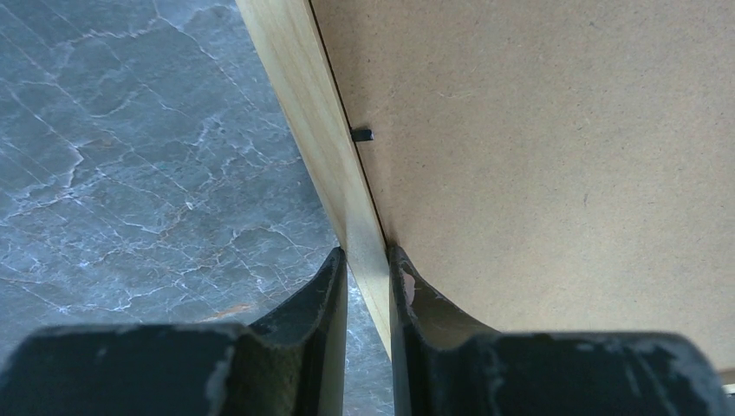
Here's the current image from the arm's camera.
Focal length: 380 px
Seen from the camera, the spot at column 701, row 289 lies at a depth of 170 millimetres.
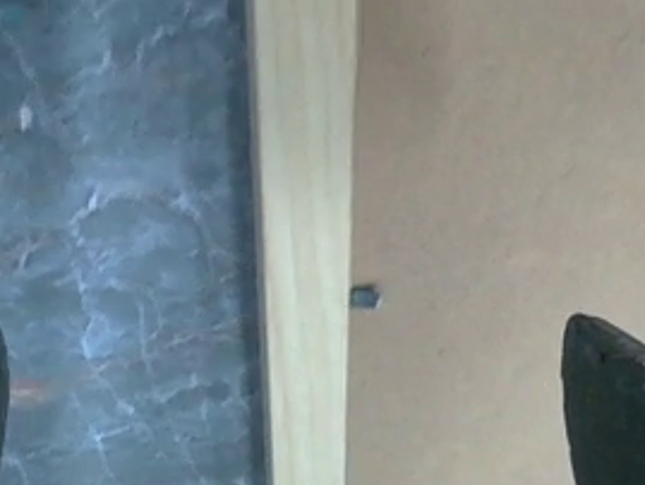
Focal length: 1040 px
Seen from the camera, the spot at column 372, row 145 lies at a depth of 186 millimetres.
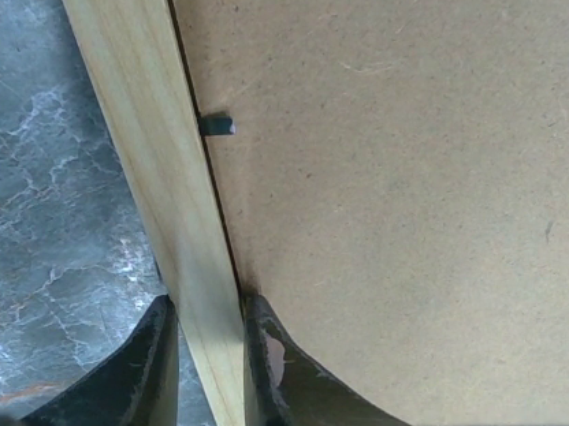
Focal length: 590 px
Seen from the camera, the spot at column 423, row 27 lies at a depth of 114 millimetres.
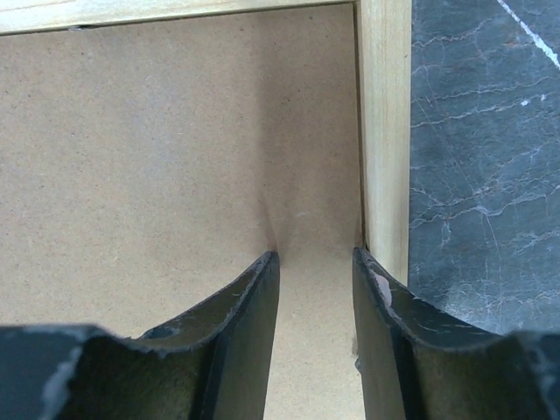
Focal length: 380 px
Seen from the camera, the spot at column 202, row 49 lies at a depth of 122 millimetres.
